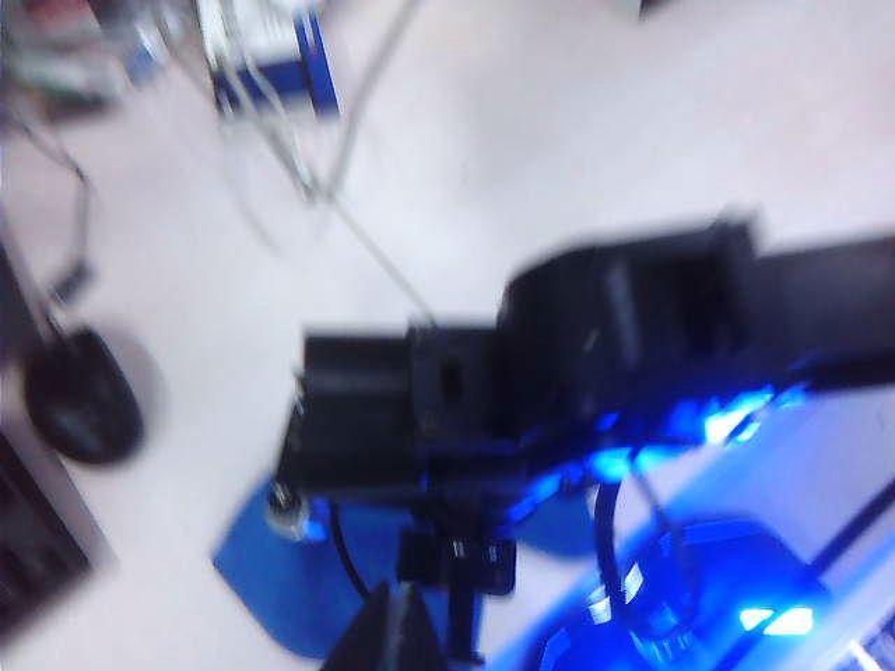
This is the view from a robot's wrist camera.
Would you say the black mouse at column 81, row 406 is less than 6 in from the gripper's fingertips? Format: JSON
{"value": false}

